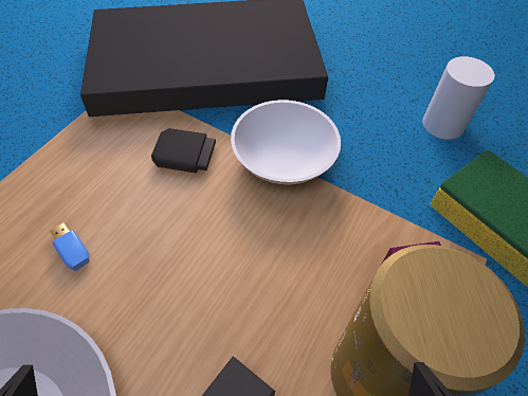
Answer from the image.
Query: How far should I advance the hand so its fingertips are level with the cylinder @ <457, 96>, in cm?
Result: 28.4 centimeters
Query: How far should I advance the hand so its fingertips are level with the bowl @ <286, 142>, in cm?
Result: 30.3 centimeters
Query: How far should I advance the hand so its fingertips are level with point <466, 139>, in cm?
Result: 31.0 centimeters
Query: How far should I advance the hand so its fingertips are level with the plug @ <183, 150>, in cm?
Result: 28.8 centimeters
Query: How far should I advance the hand so its fingertips are level with the can @ <429, 326>, in cm?
Result: 6.3 centimeters
Query: How far should I advance the hand so its fingertips are level with the USB stick @ <70, 248>, in cm?
Result: 21.3 centimeters
Query: Would lining up on the plug @ <183, 150> mean heading right? Return a boolean.
Result: false
